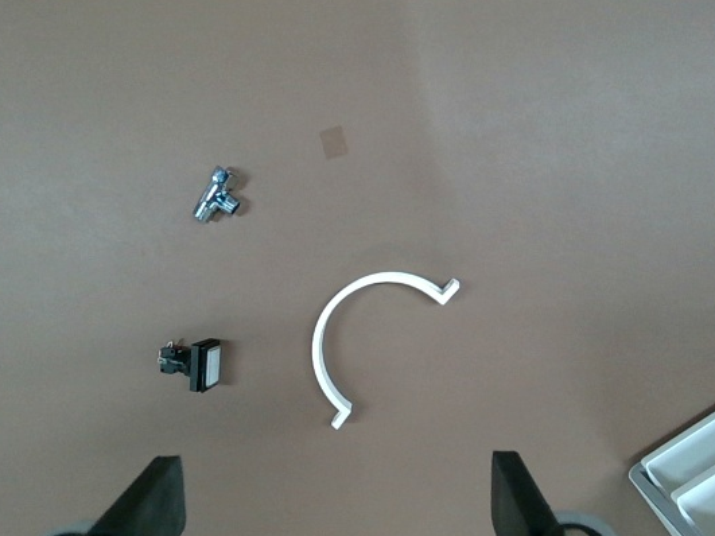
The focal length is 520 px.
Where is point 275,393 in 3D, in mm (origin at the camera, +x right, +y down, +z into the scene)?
(-89, 136, 567)

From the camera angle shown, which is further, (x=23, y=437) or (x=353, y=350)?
(x=23, y=437)

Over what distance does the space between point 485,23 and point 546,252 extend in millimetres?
238

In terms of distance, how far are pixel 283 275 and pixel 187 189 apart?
135 mm

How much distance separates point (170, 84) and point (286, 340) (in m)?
0.293

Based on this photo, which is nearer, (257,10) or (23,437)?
(257,10)

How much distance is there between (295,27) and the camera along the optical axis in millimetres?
529

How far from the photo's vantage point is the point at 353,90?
53.1cm

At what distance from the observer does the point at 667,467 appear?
526 millimetres

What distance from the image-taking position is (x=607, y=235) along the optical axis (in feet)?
1.720

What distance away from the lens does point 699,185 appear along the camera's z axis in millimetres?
513

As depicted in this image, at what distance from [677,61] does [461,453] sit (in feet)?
1.501

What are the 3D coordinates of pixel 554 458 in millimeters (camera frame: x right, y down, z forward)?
(211, 204, 550)

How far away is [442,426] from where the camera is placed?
0.556m

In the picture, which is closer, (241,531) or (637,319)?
(637,319)

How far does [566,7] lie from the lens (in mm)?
507

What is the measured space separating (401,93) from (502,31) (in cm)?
11.7

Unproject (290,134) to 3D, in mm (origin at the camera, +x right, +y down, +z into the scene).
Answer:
(-69, -138, 539)

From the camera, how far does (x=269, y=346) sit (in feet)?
1.846

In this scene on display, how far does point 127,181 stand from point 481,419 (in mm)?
453

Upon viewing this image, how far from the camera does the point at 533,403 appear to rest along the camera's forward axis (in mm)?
546
